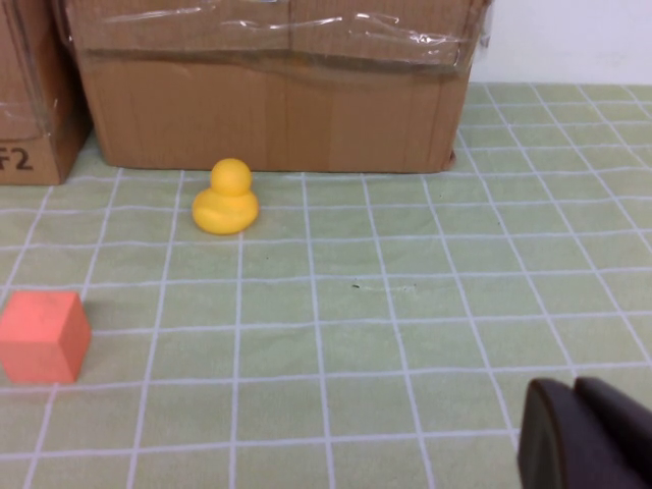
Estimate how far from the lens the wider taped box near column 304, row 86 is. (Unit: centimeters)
44.7
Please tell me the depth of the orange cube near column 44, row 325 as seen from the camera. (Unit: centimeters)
32.2
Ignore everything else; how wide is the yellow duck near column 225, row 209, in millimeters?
38
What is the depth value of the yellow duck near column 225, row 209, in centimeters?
42.7
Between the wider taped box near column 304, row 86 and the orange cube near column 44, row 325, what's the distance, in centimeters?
24.1
